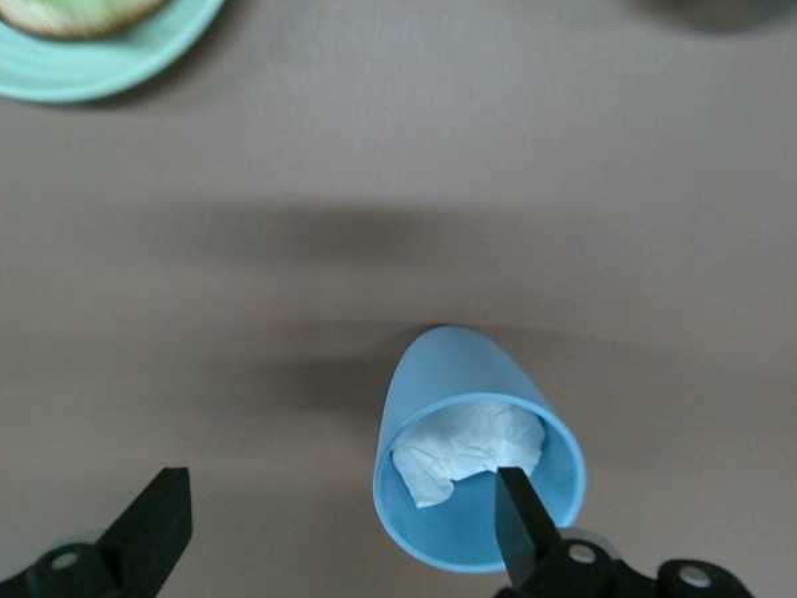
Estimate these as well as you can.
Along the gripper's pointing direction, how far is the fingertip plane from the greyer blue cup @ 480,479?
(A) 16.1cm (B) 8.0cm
(B) 8.0cm
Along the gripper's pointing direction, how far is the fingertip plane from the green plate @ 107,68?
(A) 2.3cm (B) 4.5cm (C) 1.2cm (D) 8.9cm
(D) 8.9cm
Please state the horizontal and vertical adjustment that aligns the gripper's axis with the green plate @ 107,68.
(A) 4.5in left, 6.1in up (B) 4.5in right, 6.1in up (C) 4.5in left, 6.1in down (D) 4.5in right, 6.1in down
(A) 4.5in left, 6.1in up
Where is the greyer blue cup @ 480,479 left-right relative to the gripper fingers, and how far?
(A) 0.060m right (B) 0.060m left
(A) 0.060m right
